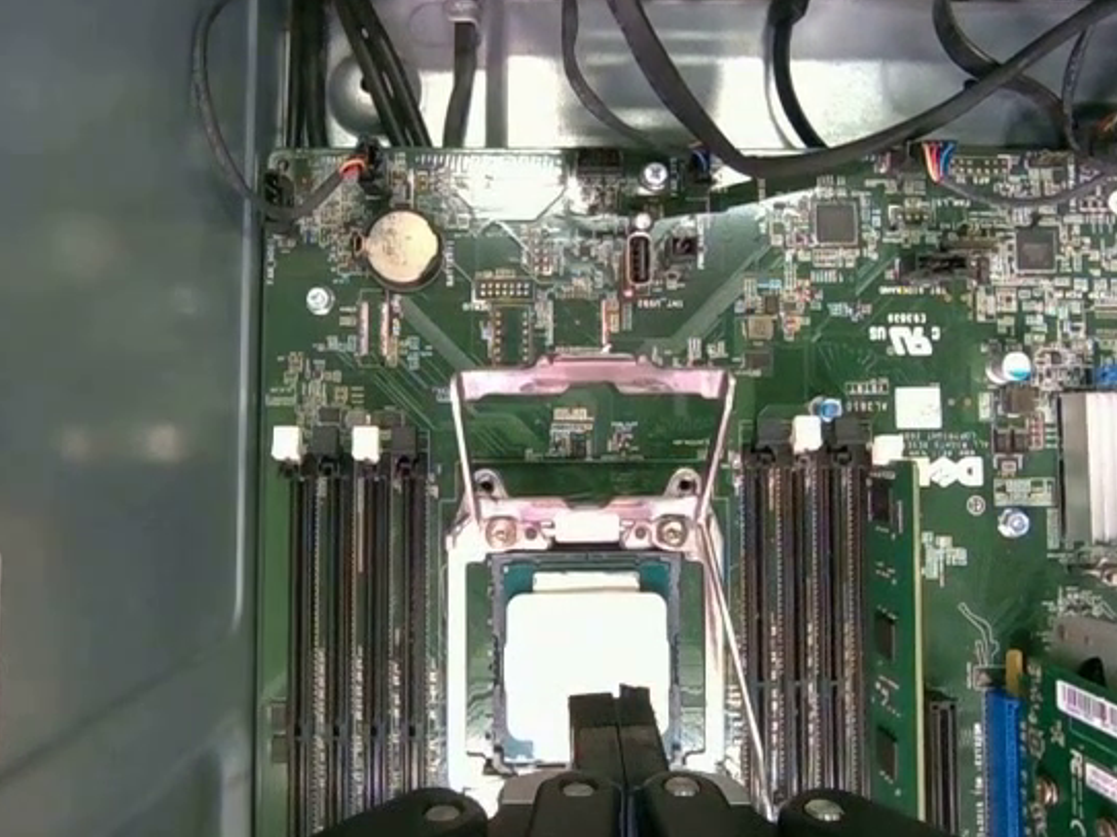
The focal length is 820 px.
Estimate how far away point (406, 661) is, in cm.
22.1
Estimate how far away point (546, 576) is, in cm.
21.9
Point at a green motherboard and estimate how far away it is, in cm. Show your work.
Pixel: (895, 332)
Edge pixels: (261, 499), (1063, 510)
Size in the image = sqrt((1063 - 261)^2 + (510 - 499)^2) = 802 px
Physical size: about 22.5 cm
Depth = focal length * physical size / size in the image = 820 * 22.5 / 802 = 23.0 cm
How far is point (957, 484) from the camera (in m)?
0.229
